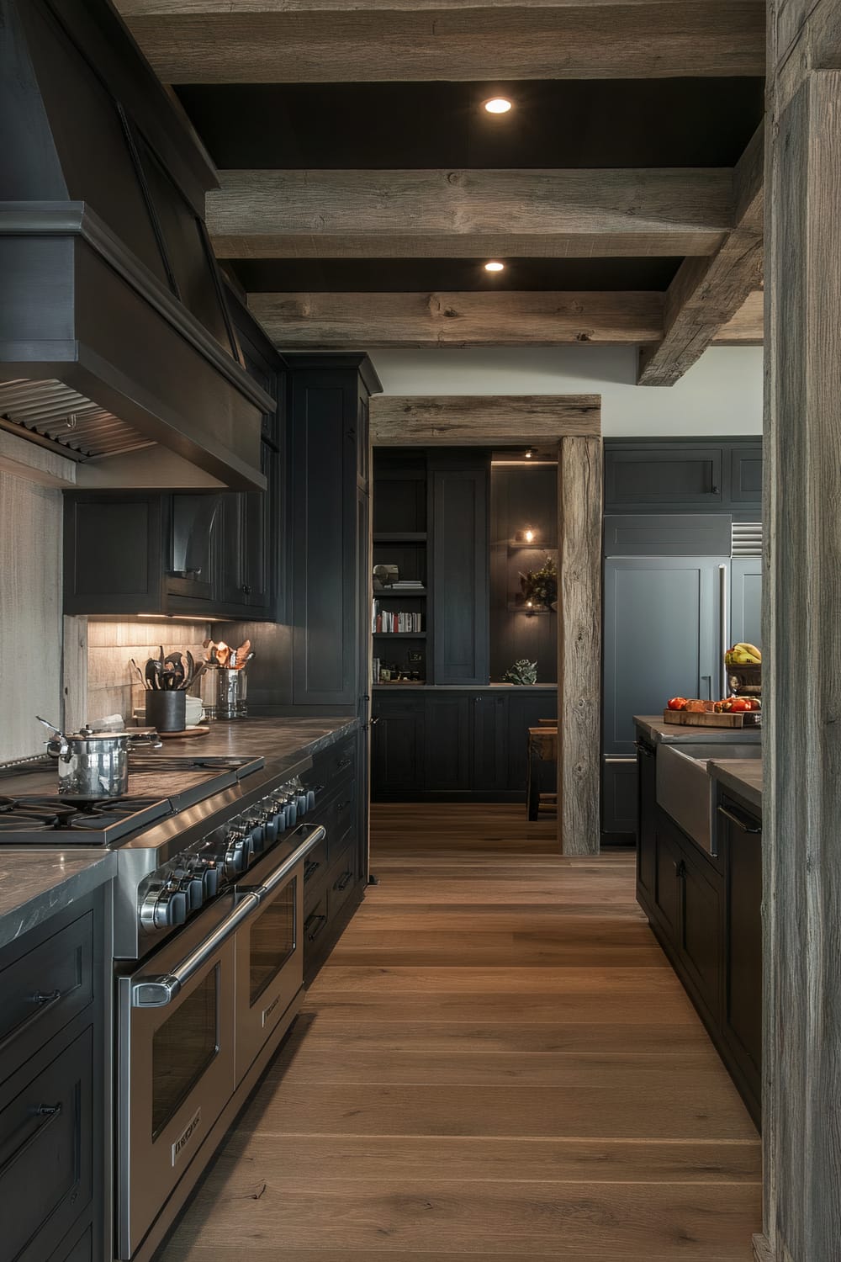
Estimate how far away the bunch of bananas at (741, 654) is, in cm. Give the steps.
Edge pixels: (725, 654), (761, 654)
Actual span ≈ 15.8 cm
Apparent span = 761 - 725 = 36 px
Focal length ≈ 980 px
Depth = focal length * actual span / apparent span = 980 * 15.8 / 36 = 430.1 cm
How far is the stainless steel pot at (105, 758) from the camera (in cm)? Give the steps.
Edge pixels: (38, 721), (158, 736)
Actual span ≈ 26.6 cm
Apparent span = sqrt((158 - 38)^2 + (736 - 721)^2) = 121 px
Depth = focal length * actual span / apparent span = 980 * 26.6 / 121 = 215.4 cm
